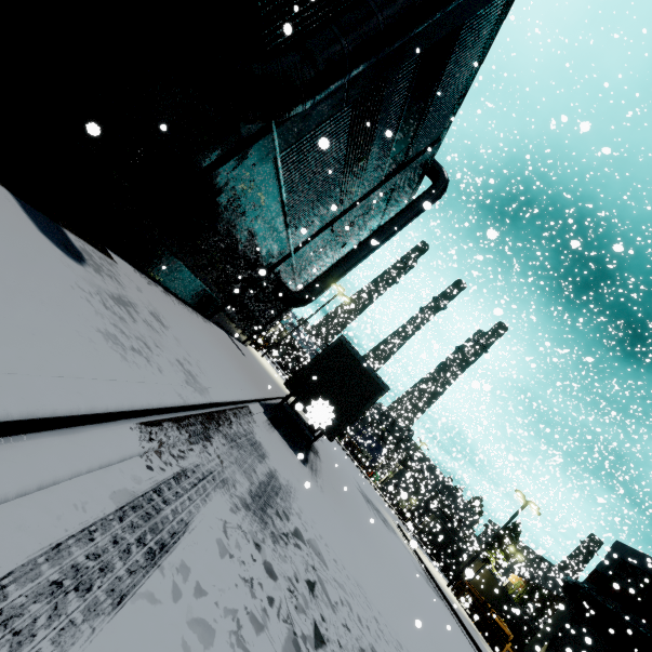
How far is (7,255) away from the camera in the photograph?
3440 mm

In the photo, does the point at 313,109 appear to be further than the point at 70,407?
Yes

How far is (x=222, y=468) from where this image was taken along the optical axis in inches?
209

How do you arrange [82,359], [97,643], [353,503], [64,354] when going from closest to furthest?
[97,643]
[64,354]
[82,359]
[353,503]

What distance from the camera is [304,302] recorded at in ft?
62.0

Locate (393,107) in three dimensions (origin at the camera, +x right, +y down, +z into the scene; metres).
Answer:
(2.36, -7.75, 12.14)

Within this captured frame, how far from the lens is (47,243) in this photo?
465 centimetres

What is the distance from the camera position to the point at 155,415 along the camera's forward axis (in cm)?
430

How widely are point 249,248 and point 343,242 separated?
920 cm

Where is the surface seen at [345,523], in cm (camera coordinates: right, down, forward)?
(59, 619, 1101)

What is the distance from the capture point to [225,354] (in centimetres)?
1244

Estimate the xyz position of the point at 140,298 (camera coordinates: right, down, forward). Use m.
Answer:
(-3.87, -0.57, 7.09)

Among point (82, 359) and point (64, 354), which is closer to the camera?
point (64, 354)

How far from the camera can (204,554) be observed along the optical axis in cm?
336

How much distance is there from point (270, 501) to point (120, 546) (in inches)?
158

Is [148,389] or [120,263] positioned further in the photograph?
[120,263]

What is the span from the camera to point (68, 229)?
611 cm

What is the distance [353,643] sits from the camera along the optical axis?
4976 millimetres

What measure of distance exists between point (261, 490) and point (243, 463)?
568 millimetres

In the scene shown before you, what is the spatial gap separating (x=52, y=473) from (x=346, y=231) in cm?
1896

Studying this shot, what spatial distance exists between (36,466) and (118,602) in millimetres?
1015

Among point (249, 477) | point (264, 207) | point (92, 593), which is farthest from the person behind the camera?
point (264, 207)

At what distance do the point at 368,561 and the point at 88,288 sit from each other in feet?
32.6
